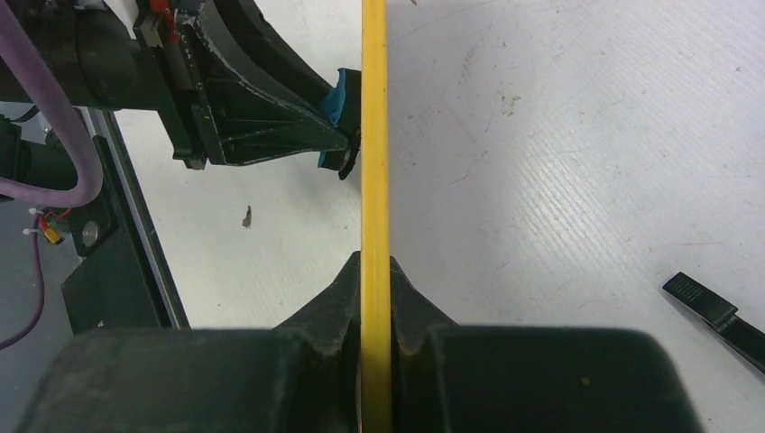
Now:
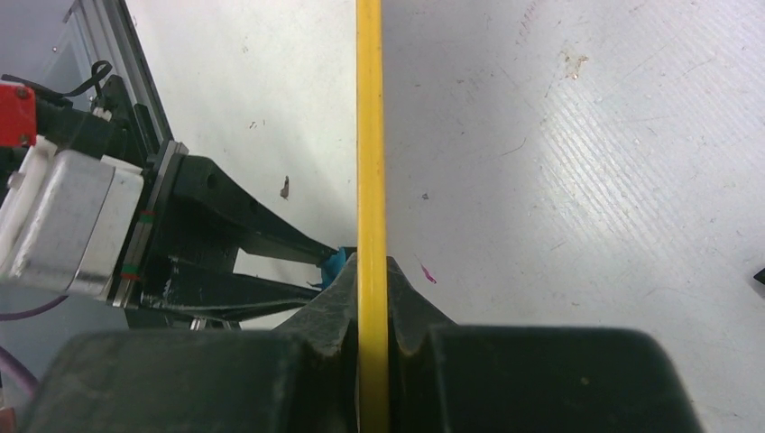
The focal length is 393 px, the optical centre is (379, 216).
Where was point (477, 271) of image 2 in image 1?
[431, 293]
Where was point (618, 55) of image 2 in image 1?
[545, 95]
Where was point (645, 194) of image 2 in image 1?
[574, 217]
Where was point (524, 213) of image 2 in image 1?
[471, 236]
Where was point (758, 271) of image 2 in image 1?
[665, 282]
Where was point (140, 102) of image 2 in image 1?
[99, 134]
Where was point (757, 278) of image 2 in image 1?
[665, 288]
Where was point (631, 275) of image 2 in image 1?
[565, 290]
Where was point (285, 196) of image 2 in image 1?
[247, 225]
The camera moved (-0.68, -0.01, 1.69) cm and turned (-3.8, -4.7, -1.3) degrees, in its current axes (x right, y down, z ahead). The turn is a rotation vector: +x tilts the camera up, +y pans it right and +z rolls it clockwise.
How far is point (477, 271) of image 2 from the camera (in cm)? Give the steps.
Same point in image 1: (431, 293)
Lens distortion: small
Without the rotation = (431, 293) rotated by (3.8, 4.7, 1.3) degrees = (462, 269)
Disparity in x = 462 - 477 = -15 px
Pixels from centre = 462 - 379 = 83 px
Depth = (focal length · move right - pixels from centre · move ahead) / disparity = (393 · (-0.68) - 83 · 1.69) / (-15) = (-267.24 - 140.27) / (-15) = -407.51 / (-15) = 27.2 cm
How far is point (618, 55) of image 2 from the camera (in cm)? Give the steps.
Same point in image 1: (545, 95)
Lens distortion: small
Without the rotation = (545, 95) rotated by (3.8, 4.7, 1.3) degrees = (592, 65)
Disparity in x = 592 - 618 = -26 px
Pixels from centre = 592 - 379 = 213 px
Depth = (focal length · move right - pixels from centre · move ahead) / disparity = (393 · (-0.68) - 213 · 1.69) / (-26) = (-267.24 - 359.97) / (-26) = -627.21 / (-26) = 24.1 cm
